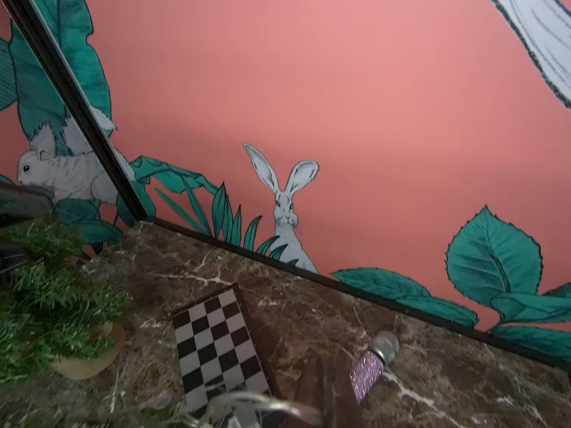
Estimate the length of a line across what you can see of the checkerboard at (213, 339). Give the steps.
True size ≈ 19.1 cm
Endpoints: (202, 299), (229, 390)
Size in pixels = √((229 − 202)² + (390 − 299)²) = 95 px
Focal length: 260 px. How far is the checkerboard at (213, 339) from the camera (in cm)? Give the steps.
Depth = focal length × true size / size in pixels = 260 × 19.1 / 95 = 52.3 cm
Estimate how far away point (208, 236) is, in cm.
78.1
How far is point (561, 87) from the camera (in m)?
0.304
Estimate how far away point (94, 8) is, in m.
0.479
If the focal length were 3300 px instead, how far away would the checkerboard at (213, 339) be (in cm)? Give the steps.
Depth = focal length × true size / size in pixels = 3300 × 19.1 / 95 = 663.5 cm
